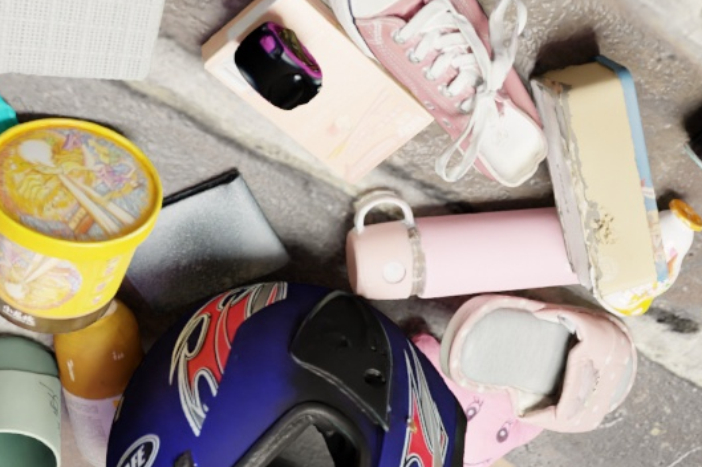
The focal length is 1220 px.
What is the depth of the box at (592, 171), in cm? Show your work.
Edges: (577, 64), (626, 314)
Physical span parallel to the image plane ≈ 19.1 cm
Apparent span = √((626 - 577)² + (314 - 64)²) = 255 px
Depth = focal length × physical span / apparent span = 1220 × 19.1 / 255 = 91.4 cm
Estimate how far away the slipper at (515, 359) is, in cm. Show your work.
Edges: (438, 348), (635, 380)
Physical span parallel to the image plane ≈ 17.4 cm
Apparent span = √((635 - 438)² + (380 - 348)²) = 200 px
Depth = focal length × physical span / apparent span = 1220 × 17.4 / 200 = 106.1 cm
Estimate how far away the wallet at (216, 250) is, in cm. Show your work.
Edges: (124, 284), (269, 222)
Physical span parallel to the image plane ≈ 12.2 cm
Apparent span = √((269 - 124)² + (284 - 222)²) = 158 px
Depth = focal length × physical span / apparent span = 1220 × 12.2 / 158 = 94.2 cm
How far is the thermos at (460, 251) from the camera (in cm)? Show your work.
Edges: (344, 246), (566, 246)
Physical span parallel to the image plane ≈ 17.9 cm
Apparent span = 566 - 344 = 222 px
Depth = focal length × physical span / apparent span = 1220 × 17.9 / 222 = 98.4 cm
